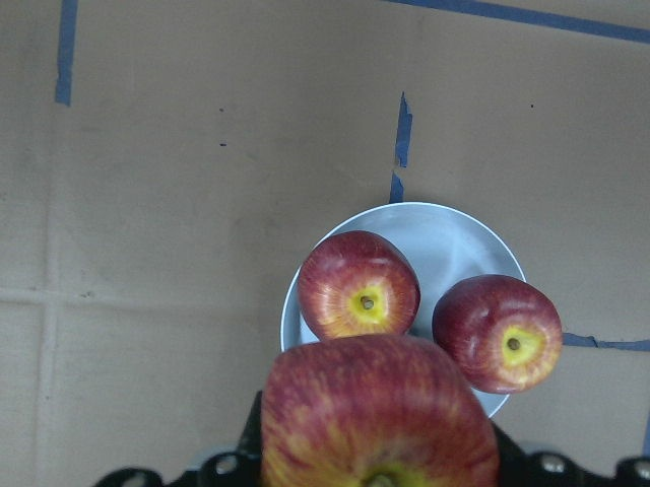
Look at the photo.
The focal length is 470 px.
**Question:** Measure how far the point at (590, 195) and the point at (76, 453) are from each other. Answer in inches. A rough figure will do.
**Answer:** Roughly 17 inches.

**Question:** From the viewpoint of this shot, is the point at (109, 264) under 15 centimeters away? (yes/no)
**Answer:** no

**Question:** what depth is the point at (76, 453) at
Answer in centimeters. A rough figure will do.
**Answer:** It's 34 centimeters away.

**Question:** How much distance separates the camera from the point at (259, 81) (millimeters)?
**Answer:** Depth: 327 millimeters.

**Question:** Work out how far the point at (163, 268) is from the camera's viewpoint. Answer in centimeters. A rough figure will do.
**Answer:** The depth is 33 centimeters.

